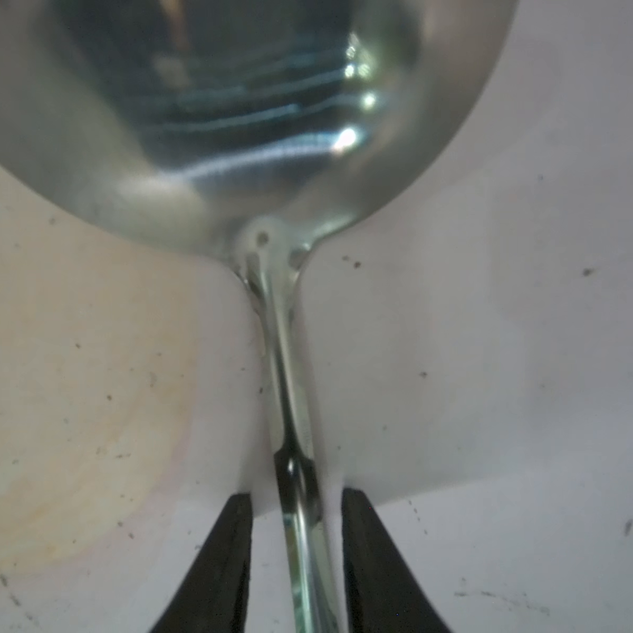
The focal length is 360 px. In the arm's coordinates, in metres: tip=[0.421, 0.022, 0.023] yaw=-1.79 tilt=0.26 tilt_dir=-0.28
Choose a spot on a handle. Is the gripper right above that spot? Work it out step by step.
Handle: pixel (271, 260)
Where the gripper would land: (294, 502)
Offset right in the image ~ -0.007 m
Offset up in the image ~ 0.062 m
Image right, in the arm's axes = (cos(yaw), sin(yaw)) = (cos(-1.79), sin(-1.79)) = (-0.217, -0.976)
Image up, in the arm's axes = (-sin(yaw), cos(yaw)) = (0.976, -0.217)
Move = offset right * image right + offset up * image up = -0.007 * (-0.217, -0.976) + 0.062 * (0.976, -0.217) = (0.062, -0.007) m
Target = tip + move = (0.421, 0.022) + (0.062, -0.007) = (0.483, 0.015) m
Distance to move = sqrt(0.062**2 + (-0.007)**2) = 0.062 m
Lined up (within 0.02 m)? 0.062 >= 0.02, so no
